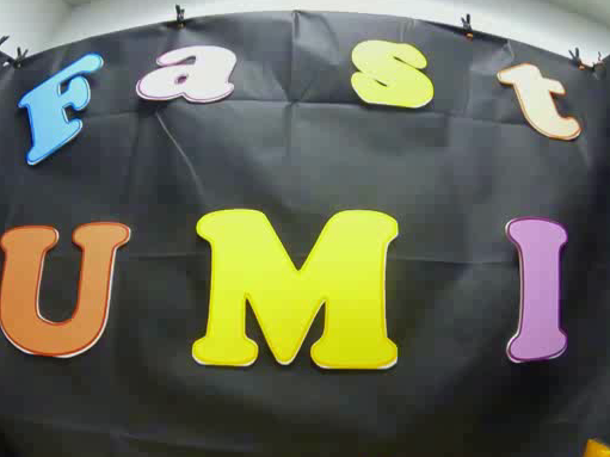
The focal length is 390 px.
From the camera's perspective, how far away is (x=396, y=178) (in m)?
0.684

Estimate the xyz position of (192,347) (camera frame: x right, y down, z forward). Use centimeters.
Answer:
(-17.8, 21.0, 55.0)

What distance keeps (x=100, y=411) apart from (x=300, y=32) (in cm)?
101.2

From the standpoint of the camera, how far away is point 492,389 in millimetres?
562

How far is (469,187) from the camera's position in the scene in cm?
69.5

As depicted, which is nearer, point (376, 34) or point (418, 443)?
point (418, 443)

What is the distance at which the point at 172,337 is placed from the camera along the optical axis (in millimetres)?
556

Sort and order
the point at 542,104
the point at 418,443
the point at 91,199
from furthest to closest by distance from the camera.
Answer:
1. the point at 542,104
2. the point at 91,199
3. the point at 418,443

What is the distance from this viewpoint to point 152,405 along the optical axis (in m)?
0.512

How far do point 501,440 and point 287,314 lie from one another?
49.4 centimetres

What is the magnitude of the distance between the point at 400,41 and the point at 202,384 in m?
0.980

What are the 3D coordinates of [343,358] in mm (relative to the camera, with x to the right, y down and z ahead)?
(63, 230, 560)

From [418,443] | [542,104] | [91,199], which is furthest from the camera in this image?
[542,104]

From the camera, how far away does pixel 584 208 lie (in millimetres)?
699

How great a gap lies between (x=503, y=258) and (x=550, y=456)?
1.587 ft

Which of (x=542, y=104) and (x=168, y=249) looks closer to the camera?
(x=168, y=249)

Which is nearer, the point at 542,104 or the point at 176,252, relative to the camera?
the point at 176,252

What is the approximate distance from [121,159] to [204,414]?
55.7 cm

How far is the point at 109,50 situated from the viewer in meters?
0.789

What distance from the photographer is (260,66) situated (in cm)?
77.7

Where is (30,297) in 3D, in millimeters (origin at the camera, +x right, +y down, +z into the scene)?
(-511, 116, 563)

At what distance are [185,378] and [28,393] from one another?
0.328m

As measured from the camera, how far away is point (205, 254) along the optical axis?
60.8 cm
